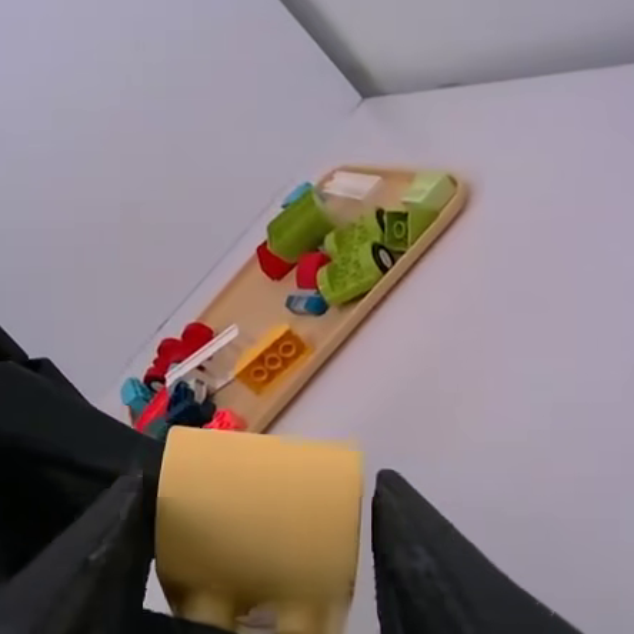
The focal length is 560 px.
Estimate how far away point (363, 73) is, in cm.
79.2
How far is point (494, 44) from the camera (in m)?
0.544
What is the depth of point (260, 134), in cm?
77.2
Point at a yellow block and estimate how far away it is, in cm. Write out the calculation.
Pixel: (257, 513)
Edge pixels: (156, 526), (358, 540)
Size in the image = sqrt((358 - 156)^2 + (540 - 526)^2) = 202 px
True size ≈ 3.1 cm
Depth = focal length * true size / size in the image = 560 * 3.1 / 202 = 8.6 cm
